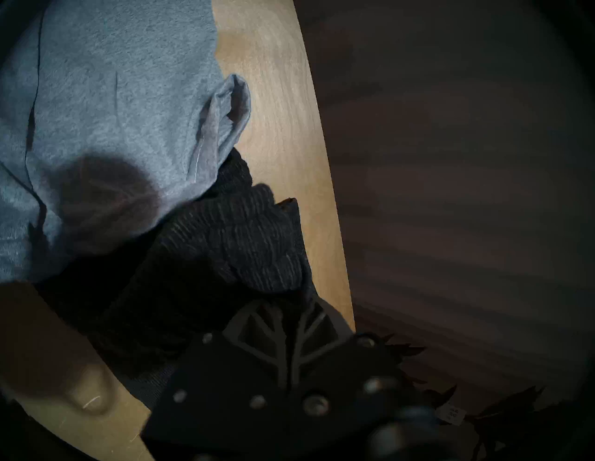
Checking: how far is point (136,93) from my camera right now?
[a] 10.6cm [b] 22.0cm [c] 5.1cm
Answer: [a]
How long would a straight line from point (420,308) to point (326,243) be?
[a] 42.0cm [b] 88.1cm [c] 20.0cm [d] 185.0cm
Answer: [b]
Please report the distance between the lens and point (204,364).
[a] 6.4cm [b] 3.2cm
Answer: [a]
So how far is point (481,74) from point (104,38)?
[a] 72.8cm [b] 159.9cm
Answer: [a]
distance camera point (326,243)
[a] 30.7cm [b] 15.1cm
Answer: [a]
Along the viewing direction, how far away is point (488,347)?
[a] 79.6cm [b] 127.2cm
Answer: [a]
